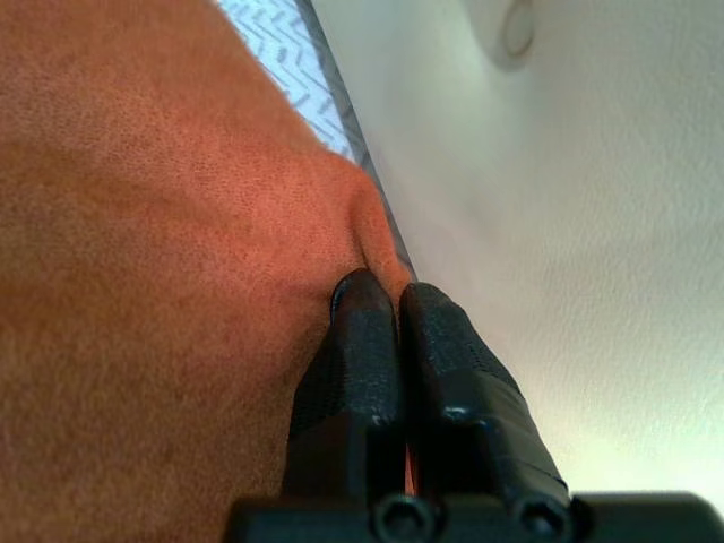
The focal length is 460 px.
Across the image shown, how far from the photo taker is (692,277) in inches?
4.86

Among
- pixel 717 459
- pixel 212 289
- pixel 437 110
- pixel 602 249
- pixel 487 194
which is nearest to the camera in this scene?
pixel 212 289

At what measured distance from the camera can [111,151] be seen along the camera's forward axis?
0.082 m

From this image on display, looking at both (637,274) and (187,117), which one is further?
(637,274)

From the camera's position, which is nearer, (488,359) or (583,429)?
(488,359)

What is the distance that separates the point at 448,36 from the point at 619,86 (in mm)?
102

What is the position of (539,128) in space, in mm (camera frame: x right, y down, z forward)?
(66, -51, 168)

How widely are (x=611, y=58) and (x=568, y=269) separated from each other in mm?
68

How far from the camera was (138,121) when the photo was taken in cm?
8.5

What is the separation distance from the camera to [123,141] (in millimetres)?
83

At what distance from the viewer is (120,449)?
0.209 feet

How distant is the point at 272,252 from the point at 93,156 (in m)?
0.036

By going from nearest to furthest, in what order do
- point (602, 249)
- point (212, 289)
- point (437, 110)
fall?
point (212, 289), point (602, 249), point (437, 110)

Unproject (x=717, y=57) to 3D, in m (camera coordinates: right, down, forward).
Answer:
(0.088, -0.052, 0.112)

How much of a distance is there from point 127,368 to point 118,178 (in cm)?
3.5

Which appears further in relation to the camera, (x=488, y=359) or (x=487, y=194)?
(x=487, y=194)

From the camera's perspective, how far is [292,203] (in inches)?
3.87

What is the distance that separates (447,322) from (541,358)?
0.121 metres

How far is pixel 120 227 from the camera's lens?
0.253 feet

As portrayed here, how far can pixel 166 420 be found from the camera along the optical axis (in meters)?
0.068

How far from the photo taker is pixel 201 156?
0.091m

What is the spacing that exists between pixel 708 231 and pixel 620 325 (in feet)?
0.131

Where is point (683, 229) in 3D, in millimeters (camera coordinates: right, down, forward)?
(88, -11, 123)
